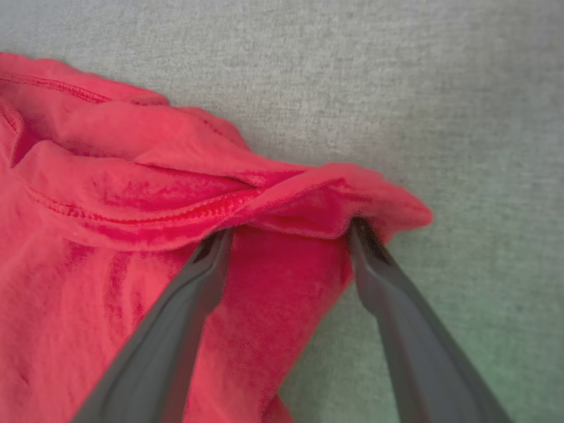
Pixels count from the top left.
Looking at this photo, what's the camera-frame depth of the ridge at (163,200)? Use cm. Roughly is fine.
about 11 cm
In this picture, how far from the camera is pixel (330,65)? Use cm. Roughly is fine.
about 11 cm
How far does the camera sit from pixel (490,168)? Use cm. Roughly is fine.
about 9 cm
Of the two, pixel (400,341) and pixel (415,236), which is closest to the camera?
pixel (400,341)
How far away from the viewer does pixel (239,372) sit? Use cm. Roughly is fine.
about 11 cm
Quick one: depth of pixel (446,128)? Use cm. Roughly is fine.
about 10 cm
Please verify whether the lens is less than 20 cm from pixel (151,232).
yes
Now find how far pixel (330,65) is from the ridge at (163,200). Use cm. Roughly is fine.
about 8 cm
